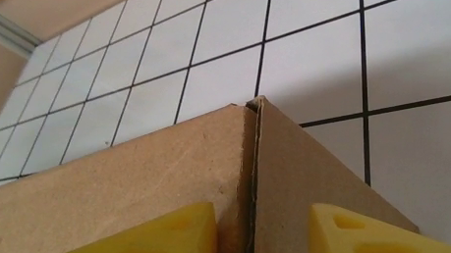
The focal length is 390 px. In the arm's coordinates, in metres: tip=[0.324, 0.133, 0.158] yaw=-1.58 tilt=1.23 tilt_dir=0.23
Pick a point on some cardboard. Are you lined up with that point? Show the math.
Cardboard: at (247, 160)
Spot straight below the gripper: (262, 226)
Error right in the image ≈ -0.003 m
Error up in the image ≈ 0.018 m
Image right, in the arm's axes = (cos(yaw), sin(yaw)) = (cos(-1.58), sin(-1.58)) = (-0.009, -1.000)
Image up, in the arm's axes = (-sin(yaw), cos(yaw)) = (1.000, -0.009)
Move = error right × image right + error up × image up = -0.003 × (-0.009, -1.000) + 0.018 × (1.000, -0.009) = (0.018, 0.003) m
Goal = tip + move = (0.324, 0.133) + (0.018, 0.003) = (0.342, 0.136) m
Length of the move = √(0.018² + 0.003²) = 0.018 m
Lined up (within 0.02 m)? 0.018 < 0.02, so yes
